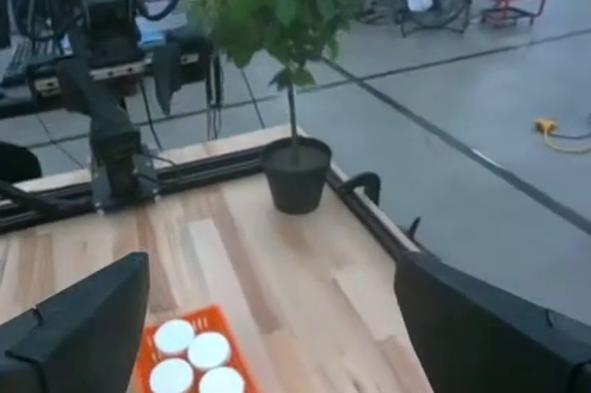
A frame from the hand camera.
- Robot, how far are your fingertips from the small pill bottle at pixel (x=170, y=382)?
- approximately 40.1 cm
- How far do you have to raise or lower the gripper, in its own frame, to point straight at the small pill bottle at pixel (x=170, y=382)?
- down by 28.8 cm
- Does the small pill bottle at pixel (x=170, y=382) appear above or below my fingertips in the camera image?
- below
